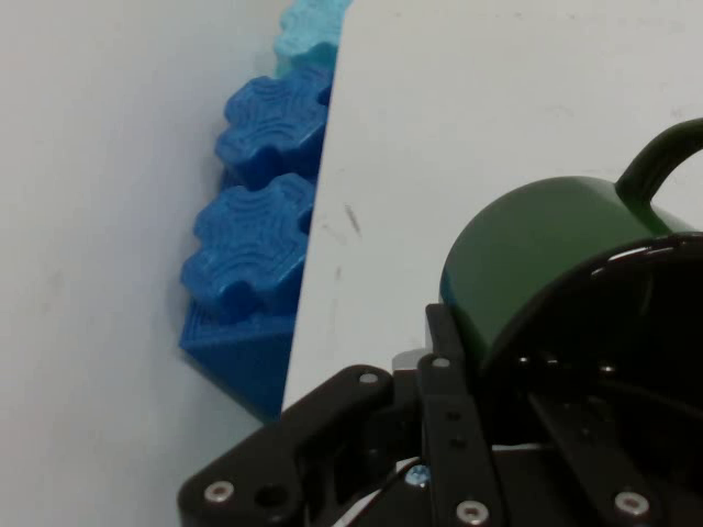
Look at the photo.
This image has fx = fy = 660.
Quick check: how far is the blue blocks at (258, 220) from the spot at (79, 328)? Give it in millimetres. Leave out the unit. 158
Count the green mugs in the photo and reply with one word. One
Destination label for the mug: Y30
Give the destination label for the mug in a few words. Label Y30
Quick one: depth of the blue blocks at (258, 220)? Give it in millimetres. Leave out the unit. 543
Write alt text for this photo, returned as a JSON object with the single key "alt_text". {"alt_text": "A black robot gripper at a green mug with a dark interior, beside a white surface with blue wavy-edged objects along its left edge."}
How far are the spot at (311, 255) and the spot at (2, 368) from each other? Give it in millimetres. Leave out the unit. 204
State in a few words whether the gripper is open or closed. Partly open, gripping the mug
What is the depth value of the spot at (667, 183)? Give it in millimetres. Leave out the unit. 384
